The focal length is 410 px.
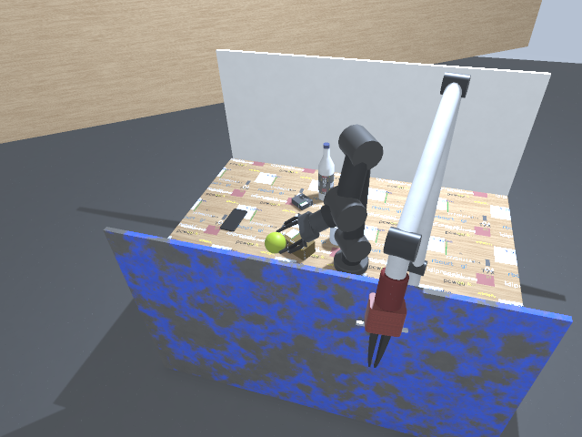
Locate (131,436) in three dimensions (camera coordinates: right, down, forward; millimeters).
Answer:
(-698, 957, 1836)

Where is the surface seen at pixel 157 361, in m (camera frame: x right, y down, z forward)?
(-0.672, 0.726, 2.113)

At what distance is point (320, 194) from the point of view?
2.044m

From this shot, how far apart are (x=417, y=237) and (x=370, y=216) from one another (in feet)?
3.907

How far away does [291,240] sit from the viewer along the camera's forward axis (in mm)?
1750

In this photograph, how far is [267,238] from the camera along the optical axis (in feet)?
4.886

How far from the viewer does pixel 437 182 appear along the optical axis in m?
1.175

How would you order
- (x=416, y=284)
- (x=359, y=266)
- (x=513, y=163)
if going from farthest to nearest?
(x=513, y=163) > (x=359, y=266) > (x=416, y=284)

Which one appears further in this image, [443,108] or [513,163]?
[513,163]

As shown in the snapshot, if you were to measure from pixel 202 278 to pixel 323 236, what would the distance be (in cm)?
60.0

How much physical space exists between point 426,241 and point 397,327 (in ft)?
1.783

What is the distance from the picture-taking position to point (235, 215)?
1.988m

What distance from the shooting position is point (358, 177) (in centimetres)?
132.9

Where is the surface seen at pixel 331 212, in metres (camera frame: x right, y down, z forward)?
(0.135, -0.019, 1.353)

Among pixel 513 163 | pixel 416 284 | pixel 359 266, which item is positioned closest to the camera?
pixel 416 284

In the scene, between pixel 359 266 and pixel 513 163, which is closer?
pixel 359 266

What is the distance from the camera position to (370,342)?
0.904m

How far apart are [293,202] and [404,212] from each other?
124.6cm

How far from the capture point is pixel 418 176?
0.853 meters

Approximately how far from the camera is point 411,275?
144.1cm

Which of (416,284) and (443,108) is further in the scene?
(416,284)

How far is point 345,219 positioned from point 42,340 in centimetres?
188.1

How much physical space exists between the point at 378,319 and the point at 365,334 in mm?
610
